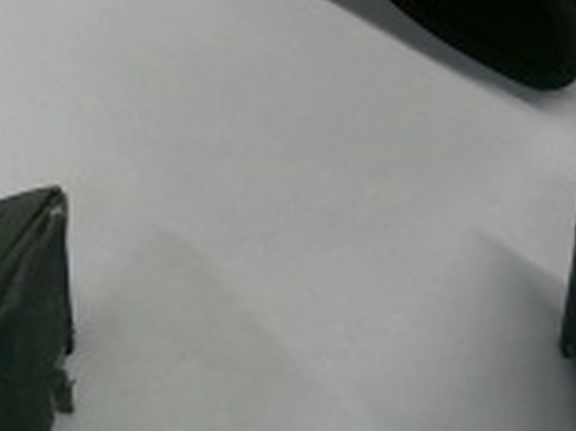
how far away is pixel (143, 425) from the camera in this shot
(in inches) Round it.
around 4 in
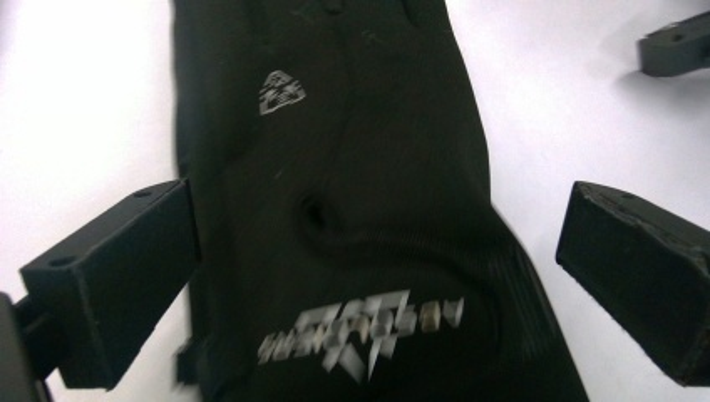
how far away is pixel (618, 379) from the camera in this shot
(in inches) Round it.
around 5 in
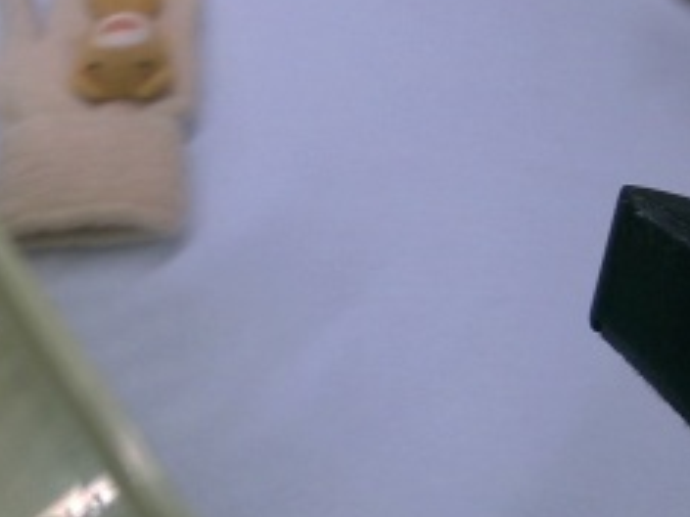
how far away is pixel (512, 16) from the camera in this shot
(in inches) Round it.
around 13 in
